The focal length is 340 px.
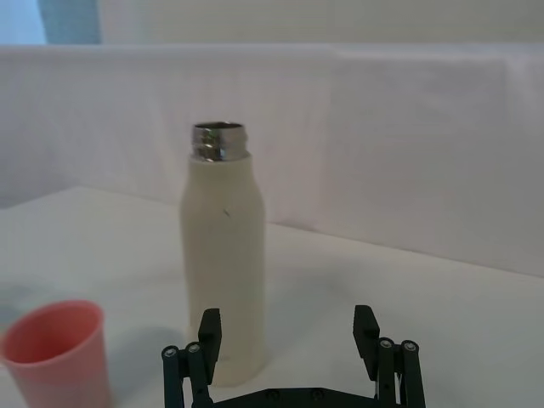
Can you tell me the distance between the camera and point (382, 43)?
445 mm

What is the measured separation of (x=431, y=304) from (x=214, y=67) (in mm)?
467

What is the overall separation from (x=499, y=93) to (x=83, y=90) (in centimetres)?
71.6

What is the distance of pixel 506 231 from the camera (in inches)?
17.87

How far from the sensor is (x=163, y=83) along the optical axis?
1.927 feet

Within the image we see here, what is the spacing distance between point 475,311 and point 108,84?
70.7 centimetres

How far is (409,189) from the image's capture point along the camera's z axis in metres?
0.487

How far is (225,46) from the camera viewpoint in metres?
0.519

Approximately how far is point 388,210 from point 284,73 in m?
0.259

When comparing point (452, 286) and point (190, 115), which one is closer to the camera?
point (452, 286)

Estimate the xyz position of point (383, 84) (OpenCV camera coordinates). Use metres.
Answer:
(0.147, -0.168, 0.448)

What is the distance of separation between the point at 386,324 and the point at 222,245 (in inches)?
9.17

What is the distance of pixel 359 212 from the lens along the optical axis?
0.533m

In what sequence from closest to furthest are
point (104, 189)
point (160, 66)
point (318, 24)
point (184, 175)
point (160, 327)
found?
point (160, 327), point (318, 24), point (160, 66), point (184, 175), point (104, 189)

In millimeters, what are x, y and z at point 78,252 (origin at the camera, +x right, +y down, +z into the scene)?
(-317, 70, 538)

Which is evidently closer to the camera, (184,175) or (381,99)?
(381,99)

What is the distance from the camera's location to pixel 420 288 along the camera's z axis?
0.432 m

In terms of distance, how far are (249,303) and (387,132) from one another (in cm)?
32.6

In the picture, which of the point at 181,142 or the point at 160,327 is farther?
the point at 181,142

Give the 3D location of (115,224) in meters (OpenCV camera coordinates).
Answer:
(-0.305, 0.029, 0.640)

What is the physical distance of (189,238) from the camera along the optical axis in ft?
0.801

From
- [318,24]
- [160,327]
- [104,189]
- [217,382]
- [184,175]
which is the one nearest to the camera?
[217,382]

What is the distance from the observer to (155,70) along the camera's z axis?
1.918ft
